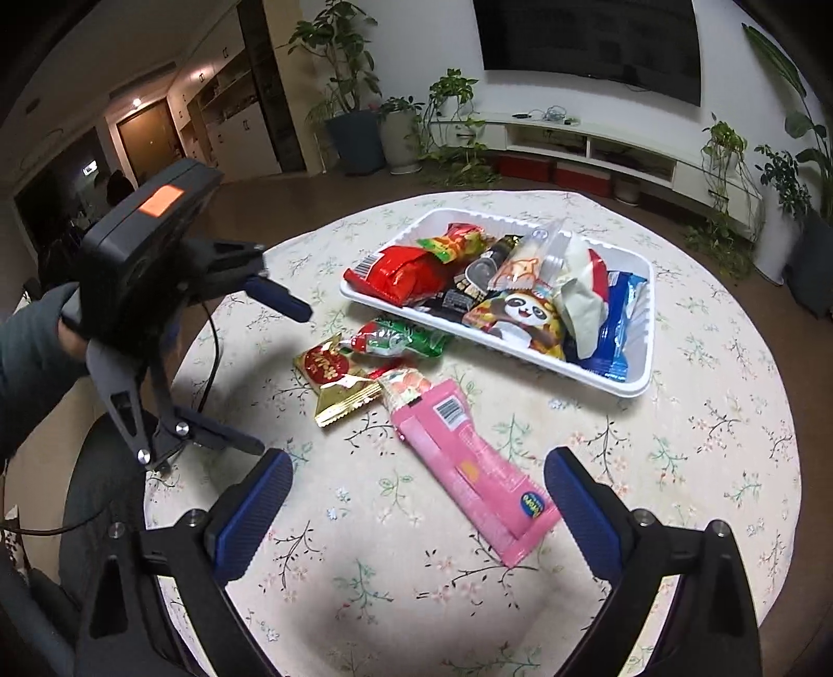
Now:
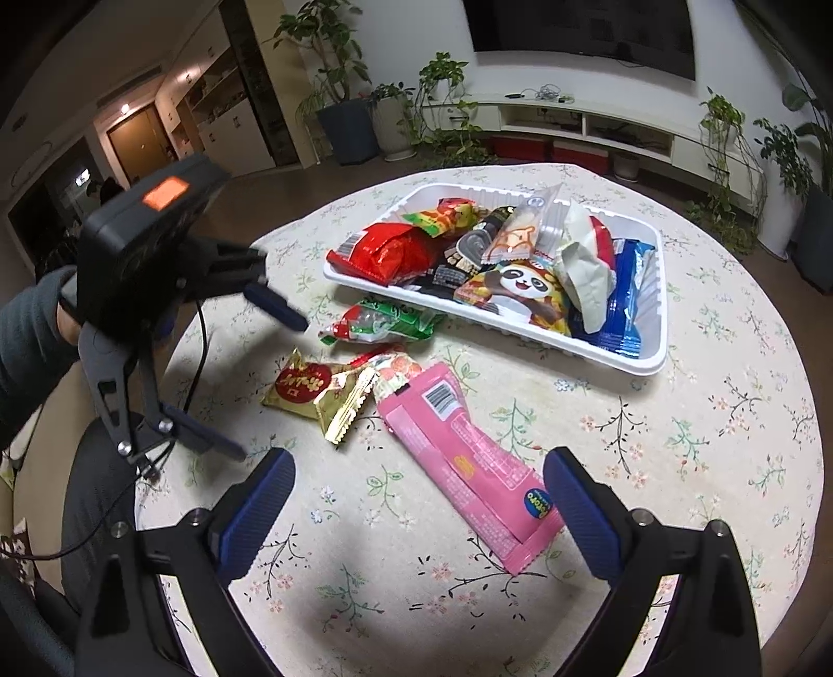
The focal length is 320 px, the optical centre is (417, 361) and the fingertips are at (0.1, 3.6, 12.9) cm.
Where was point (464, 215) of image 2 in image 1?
[472, 243]
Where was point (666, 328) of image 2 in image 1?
[651, 355]
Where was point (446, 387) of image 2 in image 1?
[455, 401]
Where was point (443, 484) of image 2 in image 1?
[450, 486]
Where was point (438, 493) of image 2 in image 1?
[444, 494]
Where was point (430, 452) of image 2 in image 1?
[439, 458]
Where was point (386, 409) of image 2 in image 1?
[399, 419]
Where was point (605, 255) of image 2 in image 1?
[600, 288]
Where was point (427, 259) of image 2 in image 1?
[438, 283]
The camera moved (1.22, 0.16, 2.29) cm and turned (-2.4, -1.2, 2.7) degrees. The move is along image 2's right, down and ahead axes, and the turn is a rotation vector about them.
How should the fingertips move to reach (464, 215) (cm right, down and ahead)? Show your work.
Same point in image 1: (472, 243)
Lens distortion: small
With the camera's turn undone = (472, 243) rotated by (2.4, 1.2, -2.7) degrees = (474, 224)
Disparity in x = 474 − 464 = 10 px
Pixels from centre = 474 − 417 = 57 px
Depth = (focal length × move right − pixels from centre × move ahead) / disparity = (320 × 1.22 − 57 × 2.29) / 10 = (390.4 − 130.53) / 10 = 259.87 / 10 = 26.0 cm
Right of the camera ≈ 4.1 cm
Down from the camera ≈ -12.9 cm
Offset = (right, down, depth) − fingertips = (4.1, -12.9, 26.0) − (0.1, 3.6, 12.9) = (4.0, -16.5, 13.1) cm
If I closed now, would that point be between the fingertips? no
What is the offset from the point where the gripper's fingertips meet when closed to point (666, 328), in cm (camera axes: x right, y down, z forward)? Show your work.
Same point in image 1: (651, 355)
Lens distortion: too large to triangulate
Depth by eye ≈ 15.7 cm
Right of the camera ≈ 15.8 cm
Down from the camera ≈ -2.1 cm
Offset = (right, down, depth) − fingertips = (15.8, -2.1, 15.7) − (0.1, 3.6, 12.9) = (15.7, -5.7, 2.8) cm
If I closed now, would that point be between the fingertips? no
